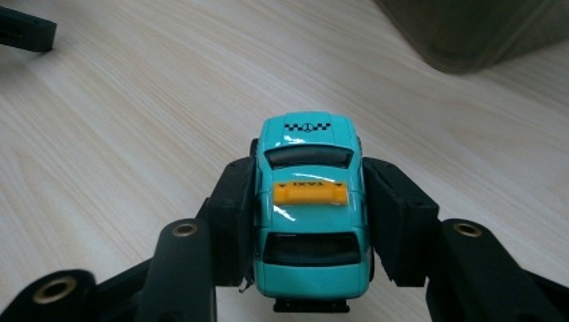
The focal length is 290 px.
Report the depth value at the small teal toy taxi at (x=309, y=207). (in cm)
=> Estimated at 8.1 centimeters.
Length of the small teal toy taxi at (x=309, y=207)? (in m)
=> I'd say 0.057 meters.
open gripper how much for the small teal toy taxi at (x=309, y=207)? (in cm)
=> About 3.2 centimeters, judging by the image.
